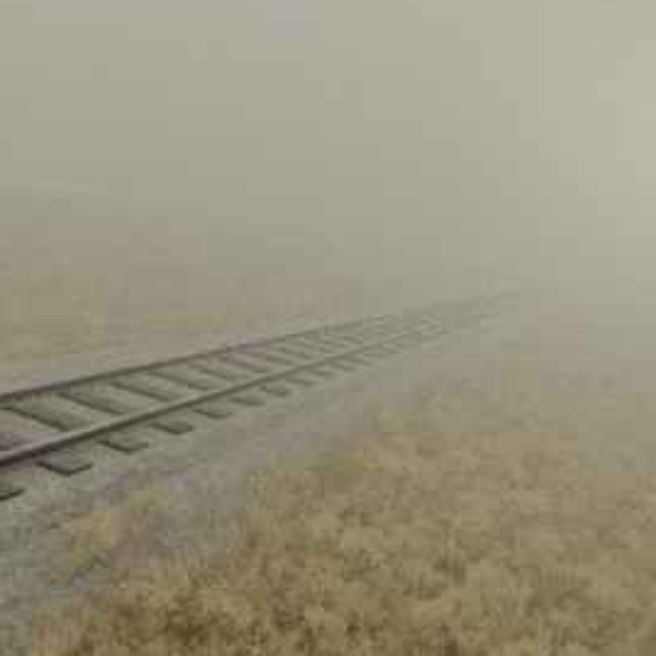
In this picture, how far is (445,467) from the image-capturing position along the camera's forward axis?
14.0 m

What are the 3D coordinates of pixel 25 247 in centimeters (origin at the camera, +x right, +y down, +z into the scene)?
(-928, -279, 2655)

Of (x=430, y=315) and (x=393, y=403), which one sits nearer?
(x=393, y=403)

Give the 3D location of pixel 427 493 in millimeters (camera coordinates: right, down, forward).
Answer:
(1650, 2477, 12876)

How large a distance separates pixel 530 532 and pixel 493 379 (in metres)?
10.7

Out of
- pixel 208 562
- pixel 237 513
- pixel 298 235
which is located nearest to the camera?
pixel 208 562

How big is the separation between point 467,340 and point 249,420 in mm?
14509

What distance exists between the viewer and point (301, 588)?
9.07m

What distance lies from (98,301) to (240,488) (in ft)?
35.2

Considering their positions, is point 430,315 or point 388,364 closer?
point 388,364

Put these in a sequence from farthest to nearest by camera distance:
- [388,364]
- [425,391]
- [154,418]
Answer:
[388,364] → [425,391] → [154,418]

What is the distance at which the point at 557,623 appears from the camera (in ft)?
31.9

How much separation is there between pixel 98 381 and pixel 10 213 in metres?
23.4

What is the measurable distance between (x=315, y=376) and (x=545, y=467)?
4.97 metres

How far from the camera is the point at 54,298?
21.6 m

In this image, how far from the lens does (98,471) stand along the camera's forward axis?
10.3 m

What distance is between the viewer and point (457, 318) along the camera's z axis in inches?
1131

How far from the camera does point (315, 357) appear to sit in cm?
1841

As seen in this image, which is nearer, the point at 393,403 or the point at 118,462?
the point at 118,462

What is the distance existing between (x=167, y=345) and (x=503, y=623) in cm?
1070
